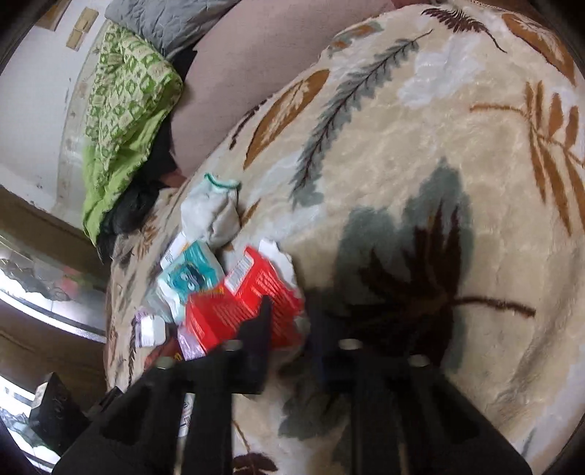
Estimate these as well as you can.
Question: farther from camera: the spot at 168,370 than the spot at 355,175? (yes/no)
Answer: no

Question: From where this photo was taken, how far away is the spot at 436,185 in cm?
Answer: 9.8 cm

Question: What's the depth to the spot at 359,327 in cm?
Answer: 10.6 cm

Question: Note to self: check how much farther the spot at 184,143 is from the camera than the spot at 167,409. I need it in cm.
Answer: 38.6 cm

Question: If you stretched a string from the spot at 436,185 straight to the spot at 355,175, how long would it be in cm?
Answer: 5.6 cm

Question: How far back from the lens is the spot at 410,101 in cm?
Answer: 12.3 cm

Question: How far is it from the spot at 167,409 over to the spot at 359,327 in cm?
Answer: 9.4 cm

